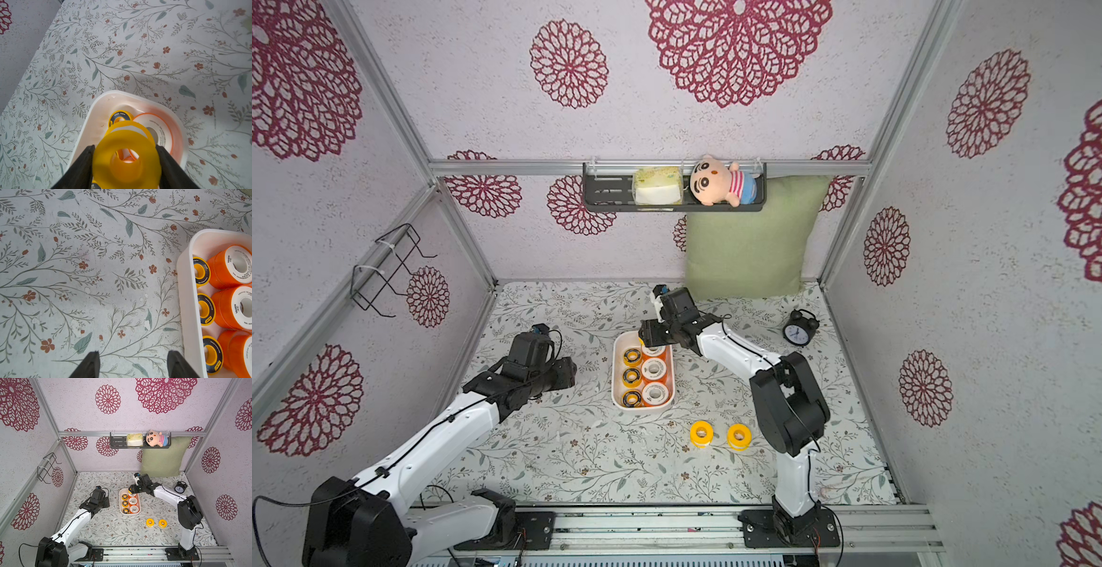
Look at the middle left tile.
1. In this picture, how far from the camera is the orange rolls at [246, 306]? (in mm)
Close to 244 mm.
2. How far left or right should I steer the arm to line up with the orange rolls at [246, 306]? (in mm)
Just about 197 mm to the right.
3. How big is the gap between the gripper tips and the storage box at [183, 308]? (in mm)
My estimate: 156 mm.
